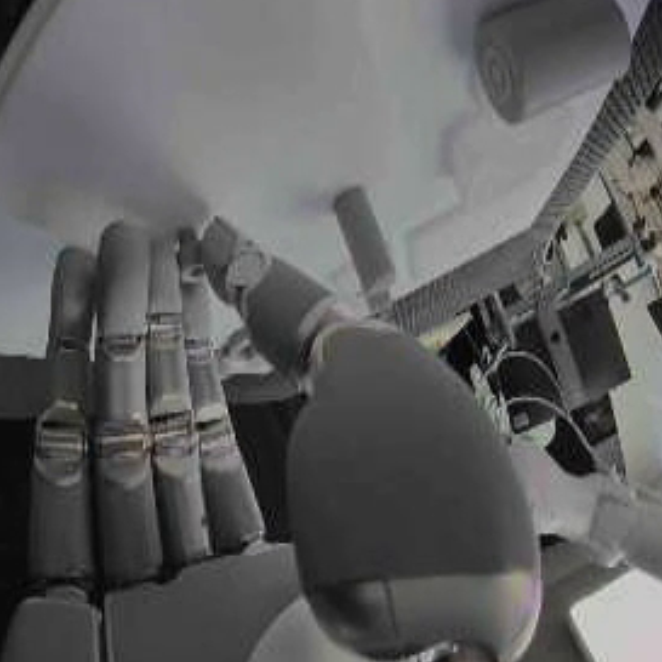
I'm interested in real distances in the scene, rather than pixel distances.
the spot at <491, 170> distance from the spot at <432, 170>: 5.4 cm
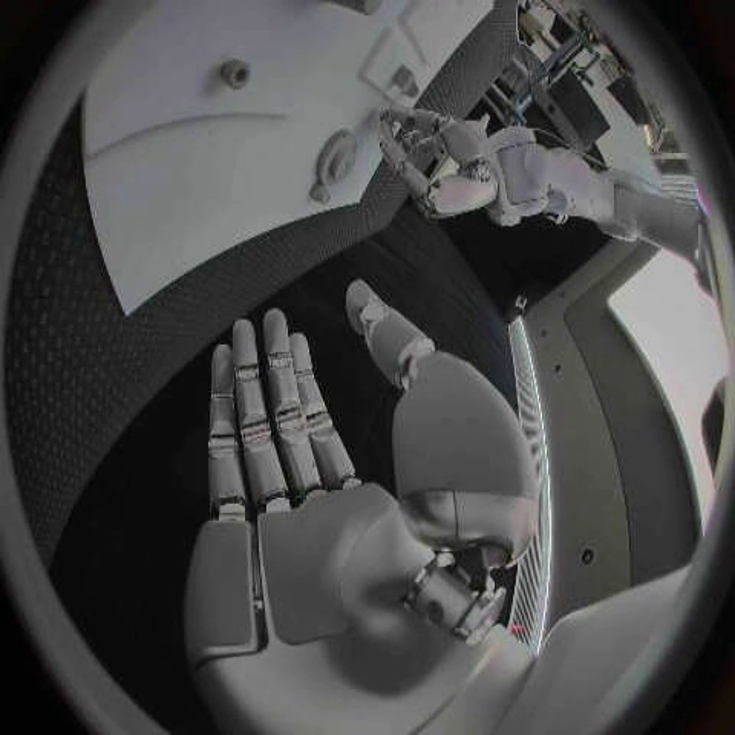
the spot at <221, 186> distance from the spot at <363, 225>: 43.3 cm
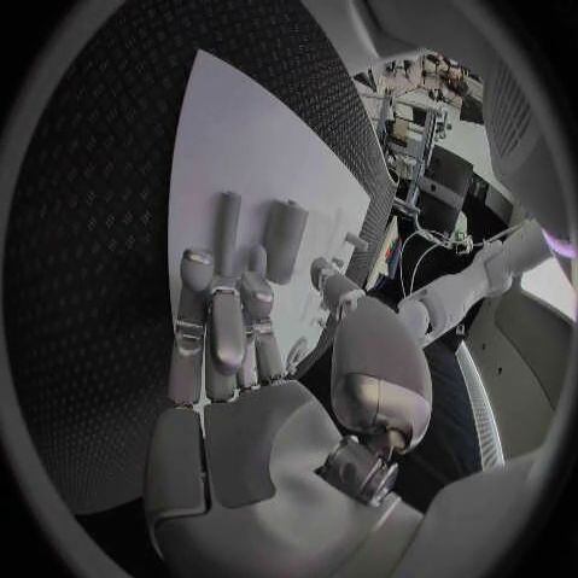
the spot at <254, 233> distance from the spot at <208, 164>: 6.4 cm
